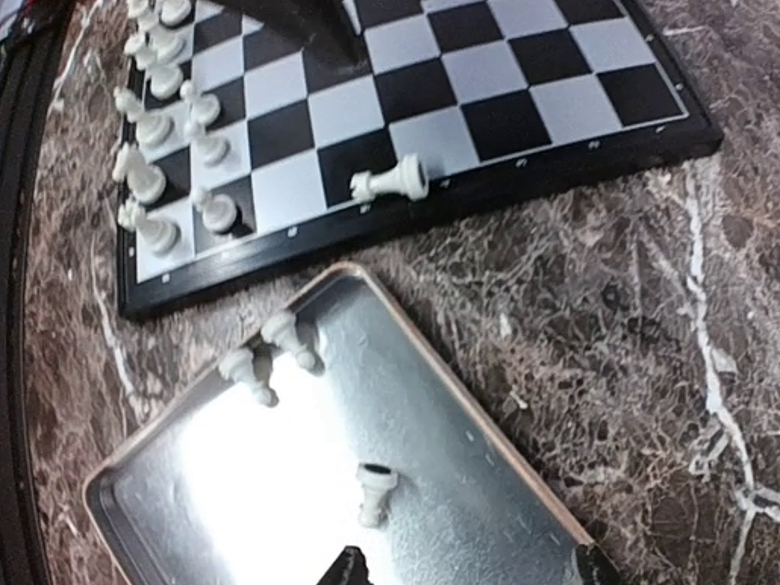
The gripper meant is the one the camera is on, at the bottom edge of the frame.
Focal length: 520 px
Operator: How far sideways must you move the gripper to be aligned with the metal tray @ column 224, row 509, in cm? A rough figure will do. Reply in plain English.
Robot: 10 cm left to line up with the metal tray @ column 224, row 509.
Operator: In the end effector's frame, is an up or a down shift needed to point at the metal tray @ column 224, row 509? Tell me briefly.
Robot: It's down in the gripper's frame.
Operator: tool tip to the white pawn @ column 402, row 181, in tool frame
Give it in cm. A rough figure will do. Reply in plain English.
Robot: 3 cm left, 5 cm up and 14 cm forward to reach the white pawn @ column 402, row 181.
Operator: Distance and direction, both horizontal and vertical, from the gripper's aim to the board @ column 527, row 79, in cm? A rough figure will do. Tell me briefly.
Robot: Just 3 cm right and 9 cm up.
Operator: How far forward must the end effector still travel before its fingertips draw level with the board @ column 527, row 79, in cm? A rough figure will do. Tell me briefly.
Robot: Roughly 17 cm ahead of the tips.
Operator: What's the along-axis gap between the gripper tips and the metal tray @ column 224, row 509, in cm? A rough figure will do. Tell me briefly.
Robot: 7 cm ahead.
